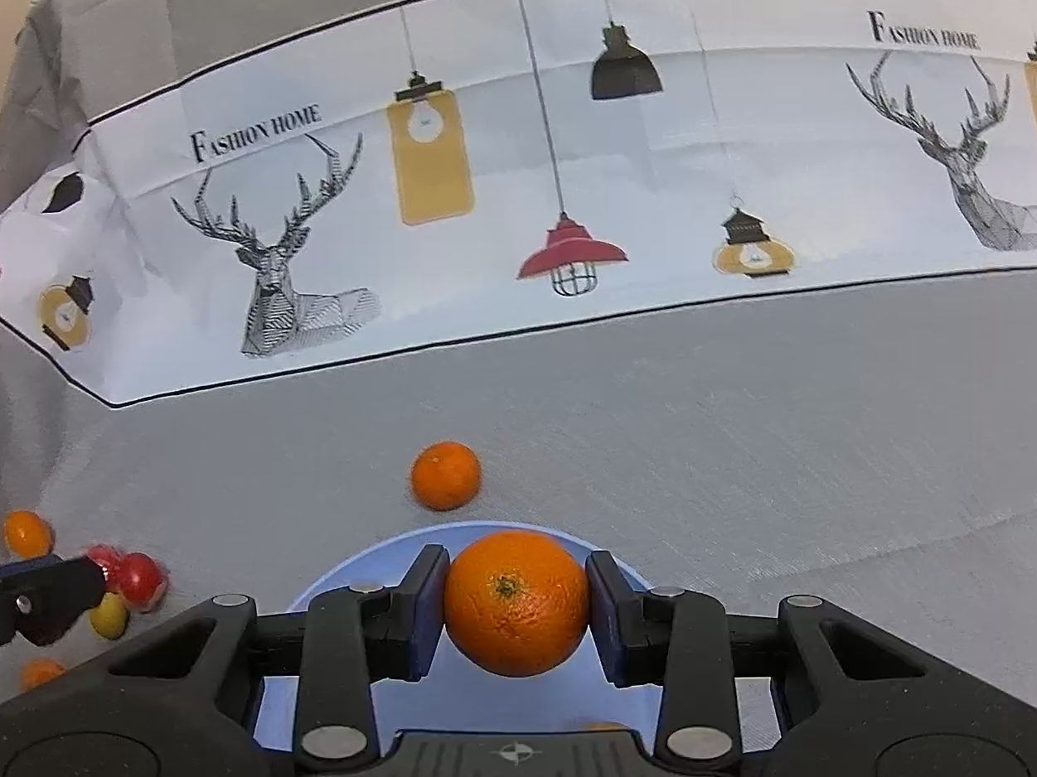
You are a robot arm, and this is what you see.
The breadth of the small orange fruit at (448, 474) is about 3.8 cm.
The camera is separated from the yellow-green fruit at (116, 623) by 29.3 cm.
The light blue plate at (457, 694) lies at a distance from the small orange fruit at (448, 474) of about 11.6 cm.
